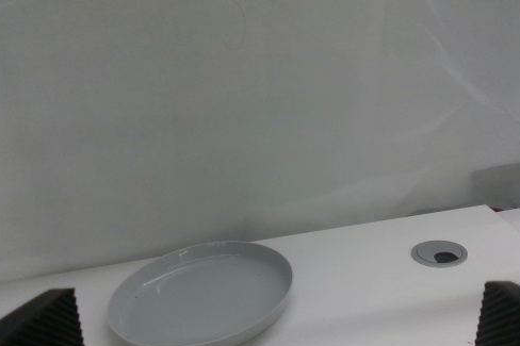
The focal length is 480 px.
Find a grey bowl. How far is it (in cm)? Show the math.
Position in the image: (201, 296)
Opposite edges: (108, 320), (292, 281)
Size in the image = √((292 − 108)² + (320 − 281)²) = 188 px
Physical size ≈ 18.2 cm
Depth = focal length × physical size ÷ size in the image = 480 × 18.2 ÷ 188 = 46.5 cm
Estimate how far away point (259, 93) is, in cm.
57.1
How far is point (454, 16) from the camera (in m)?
0.580
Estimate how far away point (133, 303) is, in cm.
50.6
